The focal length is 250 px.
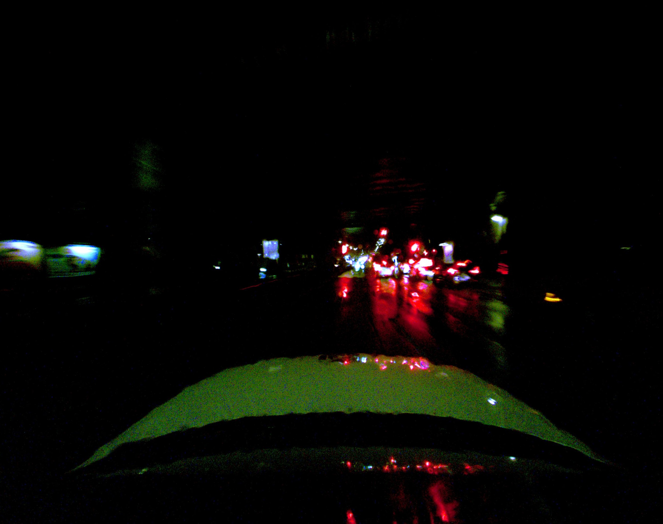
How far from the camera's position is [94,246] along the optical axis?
22157mm

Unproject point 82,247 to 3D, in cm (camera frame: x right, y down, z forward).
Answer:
(-2167, -108, 2116)

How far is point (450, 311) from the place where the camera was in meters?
7.80

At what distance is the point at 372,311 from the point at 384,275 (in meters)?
15.6

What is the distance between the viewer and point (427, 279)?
20166 millimetres

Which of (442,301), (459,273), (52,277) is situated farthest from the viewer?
(52,277)

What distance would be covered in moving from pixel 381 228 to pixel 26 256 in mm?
29328

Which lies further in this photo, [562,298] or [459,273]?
[459,273]

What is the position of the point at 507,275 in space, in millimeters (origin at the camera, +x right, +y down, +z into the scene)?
(5038, 425, 7310)

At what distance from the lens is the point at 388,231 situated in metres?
31.2

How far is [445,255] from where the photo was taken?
32.4 m

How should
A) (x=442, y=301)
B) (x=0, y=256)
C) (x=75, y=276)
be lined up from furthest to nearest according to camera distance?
(x=75, y=276) → (x=0, y=256) → (x=442, y=301)

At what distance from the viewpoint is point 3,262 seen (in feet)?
54.3

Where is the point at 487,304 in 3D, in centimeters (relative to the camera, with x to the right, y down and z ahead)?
(549, 157, 902)

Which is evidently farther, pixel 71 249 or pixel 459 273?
pixel 71 249

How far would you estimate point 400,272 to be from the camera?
2748cm

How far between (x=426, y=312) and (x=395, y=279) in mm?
15921

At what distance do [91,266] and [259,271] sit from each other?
47.6 feet

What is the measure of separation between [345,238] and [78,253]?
31.6 m

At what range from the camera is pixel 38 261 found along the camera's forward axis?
18.3 metres

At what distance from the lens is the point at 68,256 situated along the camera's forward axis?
20.2 m

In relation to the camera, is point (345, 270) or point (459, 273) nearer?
point (459, 273)

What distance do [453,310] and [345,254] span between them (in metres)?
34.3
